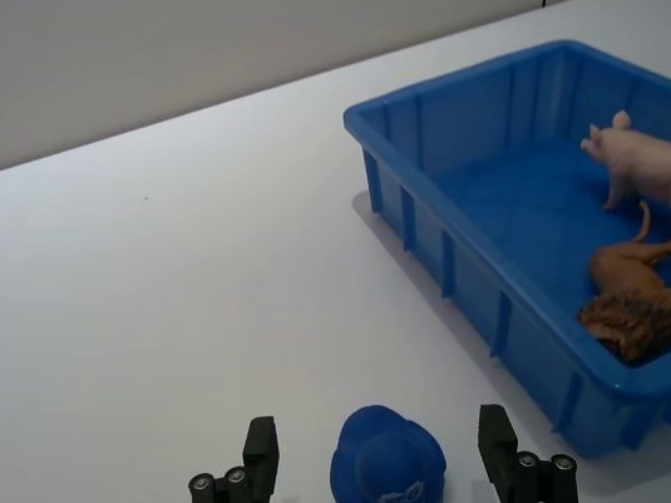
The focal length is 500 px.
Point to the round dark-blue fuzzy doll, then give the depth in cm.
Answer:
[388, 464], 17.5 cm

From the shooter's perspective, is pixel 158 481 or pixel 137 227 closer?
pixel 158 481

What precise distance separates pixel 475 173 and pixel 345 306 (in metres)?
0.139

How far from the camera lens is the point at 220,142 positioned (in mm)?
440

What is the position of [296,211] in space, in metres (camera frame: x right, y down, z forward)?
(-0.027, -0.028, 0.350)

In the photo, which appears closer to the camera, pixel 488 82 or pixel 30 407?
pixel 30 407

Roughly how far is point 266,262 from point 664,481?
230 millimetres

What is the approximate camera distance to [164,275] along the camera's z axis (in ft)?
1.025

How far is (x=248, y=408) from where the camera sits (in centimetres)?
24.3

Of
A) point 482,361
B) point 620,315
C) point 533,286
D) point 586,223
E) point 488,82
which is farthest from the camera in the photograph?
point 488,82

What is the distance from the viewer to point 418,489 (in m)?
0.172

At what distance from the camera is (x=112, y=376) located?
0.263 m

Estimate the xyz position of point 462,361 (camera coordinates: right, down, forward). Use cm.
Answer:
(6.4, 5.6, 24.6)

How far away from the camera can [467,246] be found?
203mm

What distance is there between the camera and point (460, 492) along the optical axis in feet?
0.665

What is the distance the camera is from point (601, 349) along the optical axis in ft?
0.532

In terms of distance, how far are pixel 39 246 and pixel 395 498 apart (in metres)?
0.306

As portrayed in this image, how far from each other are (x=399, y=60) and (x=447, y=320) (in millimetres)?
361
